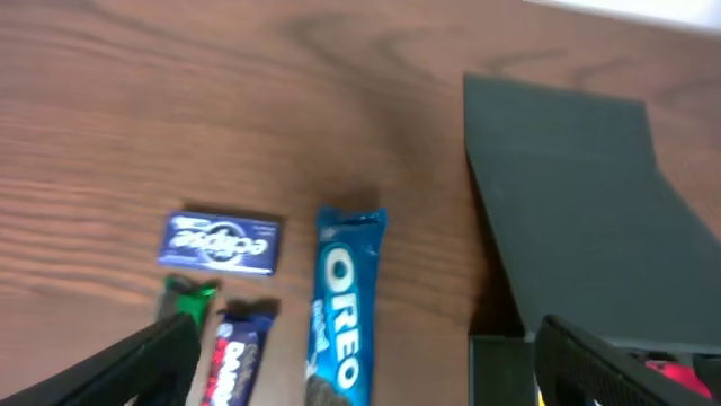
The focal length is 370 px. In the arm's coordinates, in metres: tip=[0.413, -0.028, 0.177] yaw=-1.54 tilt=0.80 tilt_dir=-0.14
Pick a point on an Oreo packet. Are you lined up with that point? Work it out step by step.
Oreo packet: pixel (339, 364)
Where the gripper would land if it went straight down: (323, 330)
Offset right in the picture ≈ 0.011 m
Offset up in the picture ≈ -0.019 m
Picture right, in the arm's axes = (cos(yaw), sin(yaw)) = (cos(-1.54), sin(-1.54)) = (0.031, -1.000)
Picture up, in the arm's axes = (-sin(yaw), cos(yaw)) = (1.000, 0.031)
Move = offset right × picture right + offset up × picture up = 0.011 × (0.031, -1.000) + (-0.019) × (1.000, 0.031) = (-0.019, -0.012) m
Goal = tip + move = (0.413, -0.028) + (-0.019, -0.012) = (0.394, -0.040) m
Distance to move = √((-0.019)² + (-0.012)²) = 0.022 m
Lined up (within 0.02 m)? 0.022 ≥ 0.02, so no
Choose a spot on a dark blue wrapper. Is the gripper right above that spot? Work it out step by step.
Dark blue wrapper: pixel (241, 333)
Where the gripper would land if it went straight down: (323, 330)
Offset right in the picture ≈ -0.052 m
Offset up in the picture ≈ -0.002 m
Picture right, in the arm's axes = (cos(yaw), sin(yaw)) = (cos(-1.54), sin(-1.54)) = (0.031, -1.000)
Picture up, in the arm's axes = (-sin(yaw), cos(yaw)) = (1.000, 0.031)
Move = offset right × picture right + offset up × picture up = -0.052 × (0.031, -1.000) + (-0.002) × (1.000, 0.031) = (-0.004, 0.052) m
Goal = tip + move = (0.413, -0.028) + (-0.004, 0.052) = (0.409, 0.024) m
Distance to move = √((-0.004)² + 0.052²) = 0.052 m
Lined up (within 0.02 m)? 0.052 ≥ 0.02, so no
